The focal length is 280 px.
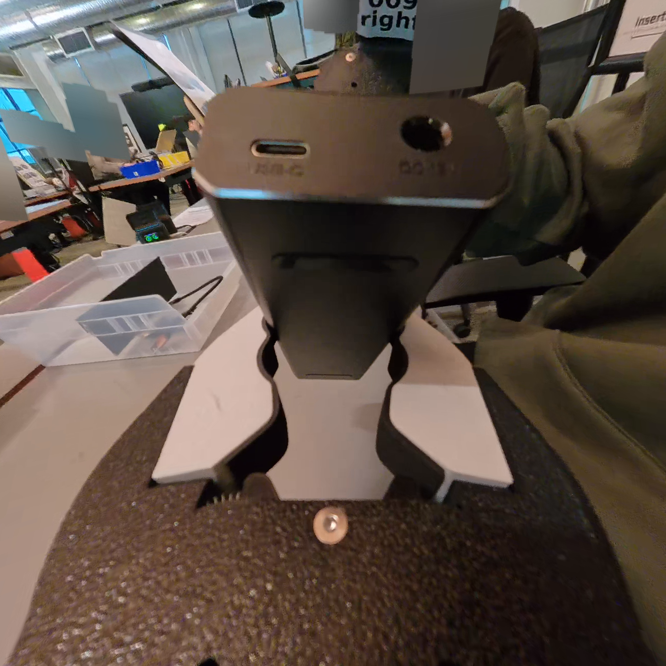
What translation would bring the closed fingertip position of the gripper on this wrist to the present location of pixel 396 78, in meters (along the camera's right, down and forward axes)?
(0.034, -0.126, 0.007)

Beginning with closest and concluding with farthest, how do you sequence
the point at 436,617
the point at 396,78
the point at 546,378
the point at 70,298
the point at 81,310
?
the point at 436,617 < the point at 396,78 < the point at 546,378 < the point at 81,310 < the point at 70,298

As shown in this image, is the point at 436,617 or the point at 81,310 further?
the point at 81,310

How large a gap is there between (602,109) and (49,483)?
24.45 inches

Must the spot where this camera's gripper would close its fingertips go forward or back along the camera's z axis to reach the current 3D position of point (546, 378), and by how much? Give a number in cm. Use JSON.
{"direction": "forward", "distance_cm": 7.2}

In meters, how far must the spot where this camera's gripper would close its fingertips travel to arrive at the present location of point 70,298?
0.57

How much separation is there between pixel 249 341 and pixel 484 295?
1.336 ft

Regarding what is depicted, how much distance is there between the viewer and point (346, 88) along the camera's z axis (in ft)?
0.50

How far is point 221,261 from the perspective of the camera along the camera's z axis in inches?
20.40

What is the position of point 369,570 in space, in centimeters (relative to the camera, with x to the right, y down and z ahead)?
(0.6, 3.7, 4.4)

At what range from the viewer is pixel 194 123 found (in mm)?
4245

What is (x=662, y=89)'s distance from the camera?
0.704 feet

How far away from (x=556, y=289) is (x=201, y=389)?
1.339 ft

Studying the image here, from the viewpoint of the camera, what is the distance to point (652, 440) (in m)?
0.17

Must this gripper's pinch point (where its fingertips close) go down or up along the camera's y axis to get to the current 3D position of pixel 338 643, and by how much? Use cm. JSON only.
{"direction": "down", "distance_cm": 5.2}

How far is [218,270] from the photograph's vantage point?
530 mm

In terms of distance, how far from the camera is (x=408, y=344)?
0.10m

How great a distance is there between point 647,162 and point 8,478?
0.66 m

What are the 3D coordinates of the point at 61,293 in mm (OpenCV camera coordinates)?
(-458, -66, 471)

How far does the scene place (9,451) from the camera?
1.034ft

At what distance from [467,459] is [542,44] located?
5.549ft

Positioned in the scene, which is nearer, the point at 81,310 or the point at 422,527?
the point at 422,527

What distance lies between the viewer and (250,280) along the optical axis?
0.07 metres

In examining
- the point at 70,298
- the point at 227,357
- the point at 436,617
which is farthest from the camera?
the point at 70,298

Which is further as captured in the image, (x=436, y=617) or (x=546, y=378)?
(x=546, y=378)

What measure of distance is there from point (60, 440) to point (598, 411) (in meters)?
0.51

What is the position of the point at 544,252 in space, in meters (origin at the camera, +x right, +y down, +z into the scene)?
(0.231, -0.089, 0.306)
